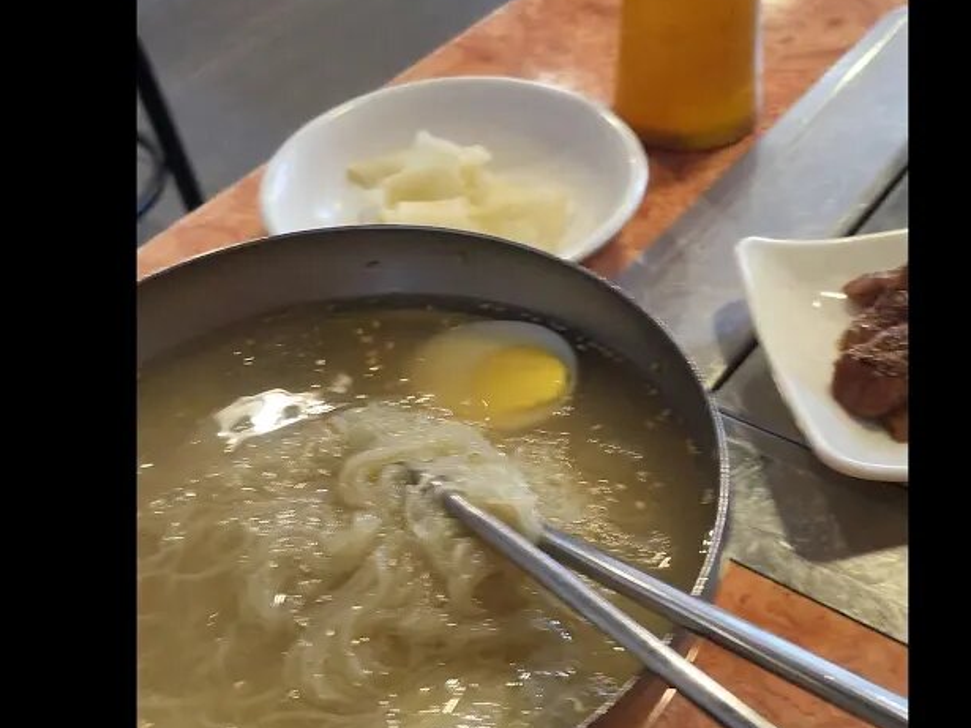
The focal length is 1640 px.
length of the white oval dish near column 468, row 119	152 millimetres
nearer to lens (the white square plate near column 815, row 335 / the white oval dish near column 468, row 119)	The white square plate
